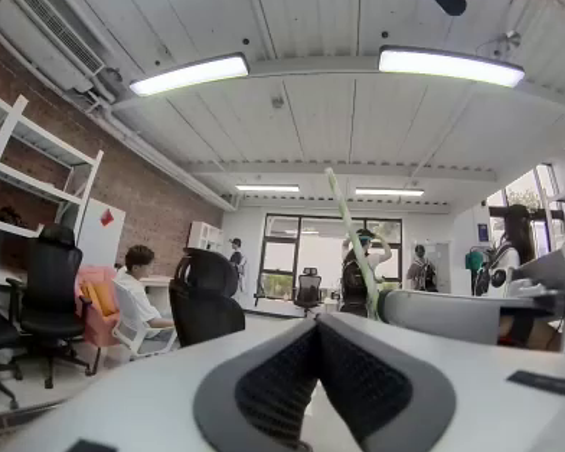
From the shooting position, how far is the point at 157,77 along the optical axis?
1.399 metres

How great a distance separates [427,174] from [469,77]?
2053mm

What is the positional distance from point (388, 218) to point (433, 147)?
210.0 cm

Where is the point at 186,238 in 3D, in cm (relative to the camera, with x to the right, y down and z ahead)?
(-172.6, 23.0, 379.3)

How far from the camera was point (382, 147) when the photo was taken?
8.483 ft

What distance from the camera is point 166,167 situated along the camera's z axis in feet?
9.712

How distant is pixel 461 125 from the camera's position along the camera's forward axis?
73.20 inches

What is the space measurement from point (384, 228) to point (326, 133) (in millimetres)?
2685

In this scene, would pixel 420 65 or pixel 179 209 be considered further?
pixel 179 209

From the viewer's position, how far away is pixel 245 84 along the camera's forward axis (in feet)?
6.073

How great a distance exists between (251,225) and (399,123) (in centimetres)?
323.4

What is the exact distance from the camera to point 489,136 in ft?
6.081

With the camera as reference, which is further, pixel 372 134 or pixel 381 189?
pixel 381 189

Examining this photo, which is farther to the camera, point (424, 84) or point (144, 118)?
point (144, 118)

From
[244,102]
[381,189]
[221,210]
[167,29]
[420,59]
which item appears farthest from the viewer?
[221,210]

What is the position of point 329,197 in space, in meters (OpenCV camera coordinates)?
(0.971, -0.583, 4.403)

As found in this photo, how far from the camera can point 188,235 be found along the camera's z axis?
383.0 cm

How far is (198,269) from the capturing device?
29.78 inches

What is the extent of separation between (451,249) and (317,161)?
349.0cm

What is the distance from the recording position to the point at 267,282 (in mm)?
4234

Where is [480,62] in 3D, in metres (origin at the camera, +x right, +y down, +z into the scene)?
(1.274, -1.064, 0.853)

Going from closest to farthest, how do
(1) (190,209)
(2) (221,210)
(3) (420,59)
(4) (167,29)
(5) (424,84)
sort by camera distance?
(3) (420,59) < (4) (167,29) < (5) (424,84) < (1) (190,209) < (2) (221,210)

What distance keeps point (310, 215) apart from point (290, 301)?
1.769 m
